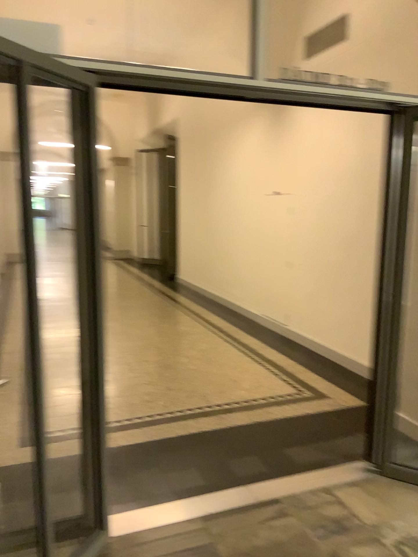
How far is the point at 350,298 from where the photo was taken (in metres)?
4.62

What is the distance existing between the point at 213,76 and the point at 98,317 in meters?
1.27

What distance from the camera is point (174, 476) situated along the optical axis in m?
2.72

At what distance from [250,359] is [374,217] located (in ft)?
6.19

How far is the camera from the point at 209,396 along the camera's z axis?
3910mm

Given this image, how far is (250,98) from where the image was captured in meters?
2.27

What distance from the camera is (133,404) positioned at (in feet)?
12.2

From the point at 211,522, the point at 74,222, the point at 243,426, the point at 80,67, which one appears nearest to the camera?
the point at 80,67

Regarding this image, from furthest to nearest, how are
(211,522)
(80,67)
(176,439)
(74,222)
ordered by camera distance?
(176,439) > (211,522) > (74,222) > (80,67)

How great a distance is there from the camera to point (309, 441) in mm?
3141

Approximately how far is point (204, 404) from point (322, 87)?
2.50 m

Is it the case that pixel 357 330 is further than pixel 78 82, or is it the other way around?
pixel 357 330

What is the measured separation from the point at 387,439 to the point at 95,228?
2.13 metres

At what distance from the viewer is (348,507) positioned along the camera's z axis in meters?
2.47

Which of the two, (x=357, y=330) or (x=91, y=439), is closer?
(x=91, y=439)

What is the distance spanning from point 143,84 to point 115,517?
2.08 metres

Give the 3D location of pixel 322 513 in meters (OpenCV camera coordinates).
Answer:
(0.59, 1.26, 2.42)

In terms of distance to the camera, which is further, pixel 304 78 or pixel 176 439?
pixel 176 439

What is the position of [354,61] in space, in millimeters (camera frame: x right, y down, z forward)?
(1407, -2029, 4449)

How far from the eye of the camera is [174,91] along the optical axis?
2.12 m

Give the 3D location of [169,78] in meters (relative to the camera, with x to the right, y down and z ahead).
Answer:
(-0.17, -0.88, 2.09)

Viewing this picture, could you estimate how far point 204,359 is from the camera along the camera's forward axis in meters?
4.86

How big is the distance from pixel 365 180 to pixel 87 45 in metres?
3.00
